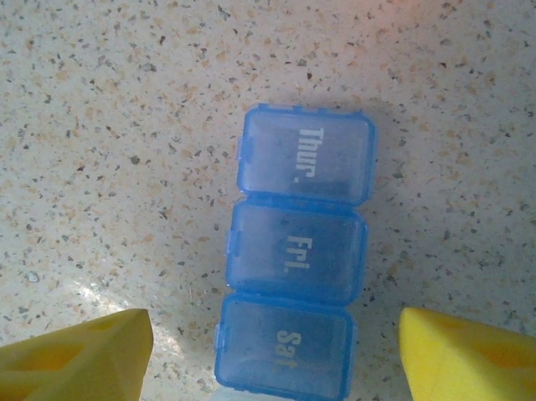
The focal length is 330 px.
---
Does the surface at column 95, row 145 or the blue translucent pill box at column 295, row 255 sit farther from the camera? the surface at column 95, row 145
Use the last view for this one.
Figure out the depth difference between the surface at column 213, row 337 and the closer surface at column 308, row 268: 0.9 inches
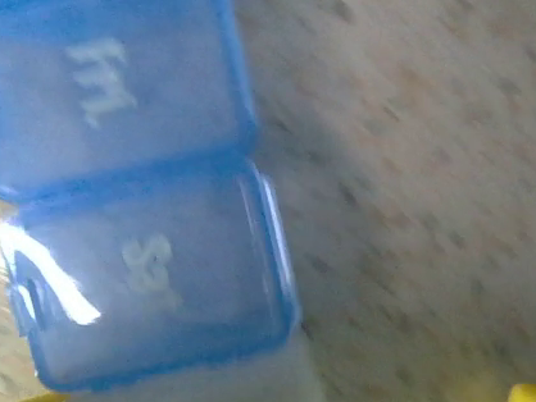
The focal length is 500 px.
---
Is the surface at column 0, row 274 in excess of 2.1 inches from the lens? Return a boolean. true
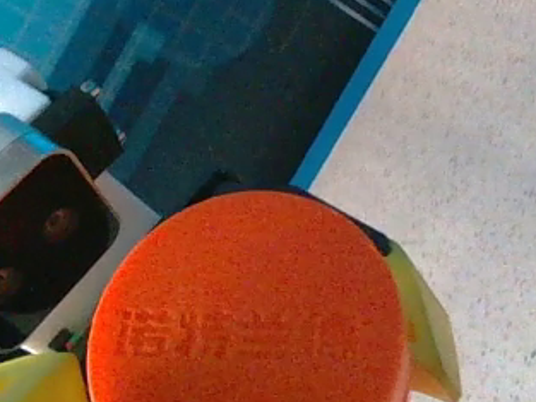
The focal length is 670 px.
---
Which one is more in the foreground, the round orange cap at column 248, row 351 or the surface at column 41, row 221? the round orange cap at column 248, row 351
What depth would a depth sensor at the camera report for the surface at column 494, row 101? 20.9 inches
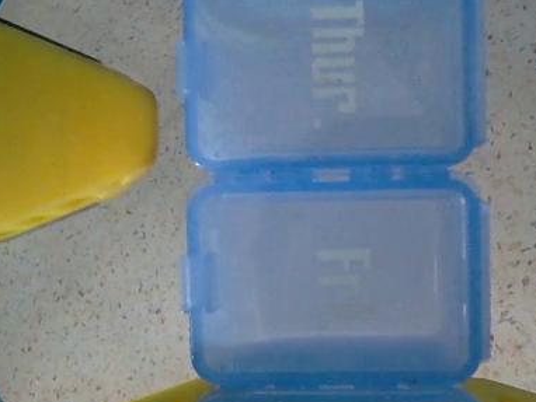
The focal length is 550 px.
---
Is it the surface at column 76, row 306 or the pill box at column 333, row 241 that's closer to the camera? the pill box at column 333, row 241
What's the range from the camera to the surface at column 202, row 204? 2.9 inches
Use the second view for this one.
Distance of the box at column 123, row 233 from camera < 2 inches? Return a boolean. false
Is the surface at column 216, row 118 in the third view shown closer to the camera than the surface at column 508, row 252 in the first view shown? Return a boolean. false
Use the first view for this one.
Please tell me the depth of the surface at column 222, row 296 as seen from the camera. 4.7 inches
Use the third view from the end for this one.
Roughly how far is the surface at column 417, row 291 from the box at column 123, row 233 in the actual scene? 2.1 inches
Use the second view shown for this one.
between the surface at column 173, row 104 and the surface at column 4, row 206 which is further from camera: the surface at column 4, row 206
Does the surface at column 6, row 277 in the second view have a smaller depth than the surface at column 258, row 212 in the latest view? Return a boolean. false
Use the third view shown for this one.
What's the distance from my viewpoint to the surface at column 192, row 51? 29.7 inches
